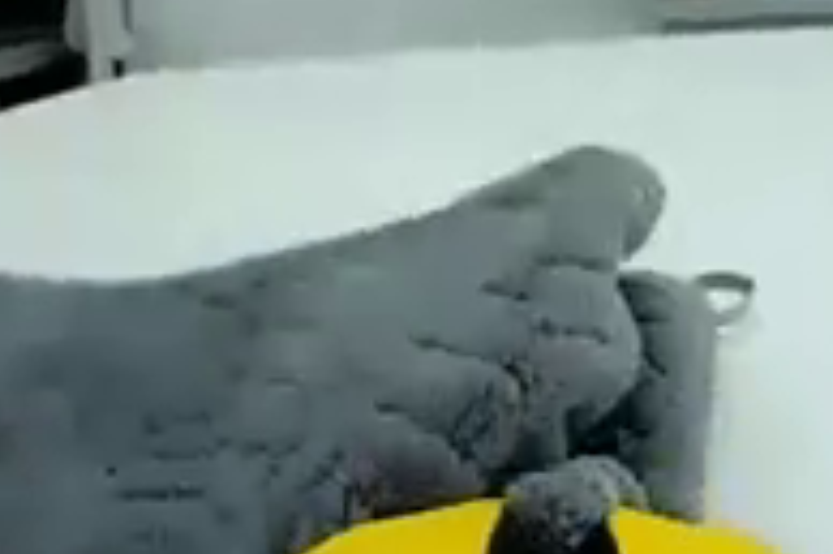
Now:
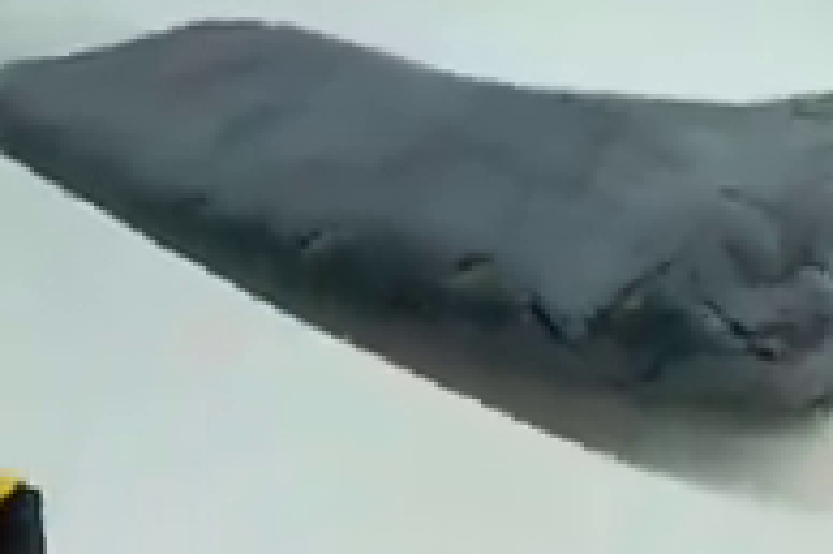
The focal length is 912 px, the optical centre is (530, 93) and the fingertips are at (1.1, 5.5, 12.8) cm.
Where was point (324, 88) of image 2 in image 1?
out of view
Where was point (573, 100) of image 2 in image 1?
[235, 272]
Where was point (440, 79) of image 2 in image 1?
[49, 293]
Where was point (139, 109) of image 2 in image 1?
out of view
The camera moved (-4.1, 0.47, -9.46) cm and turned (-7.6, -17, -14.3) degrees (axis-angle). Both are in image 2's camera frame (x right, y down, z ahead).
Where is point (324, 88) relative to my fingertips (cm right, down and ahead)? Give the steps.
Same point in image 1: out of view, so can't triangulate
Depth by eye ≈ 36.7 cm
Right of the camera ≈ -8.5 cm
Down from the camera ≈ -0.2 cm
From the fingertips = (right, down, depth) − fingertips = (-8.5, -0.2, 36.7) − (1.1, 5.5, 12.8) = (-9.6, -5.7, 23.9) cm
Between the fingers? no
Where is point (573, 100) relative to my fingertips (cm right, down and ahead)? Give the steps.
Same point in image 1: (235, 272)
Lens distortion: too large to triangulate
Depth by eye ≈ 35.8 cm
Right of the camera = (x − centre x) × depth / focal length = (573 − 530) × 35.8 / 912 = 1.7 cm
Down from the camera = (y − centre y) × depth / focal length = (100 − 93) × 35.8 / 912 = 0.3 cm
From the fingertips = (right, down, depth) − fingertips = (1.7, 0.3, 35.8) − (1.1, 5.5, 12.8) = (0.6, -5.2, 23.0) cm
Between the fingers? no
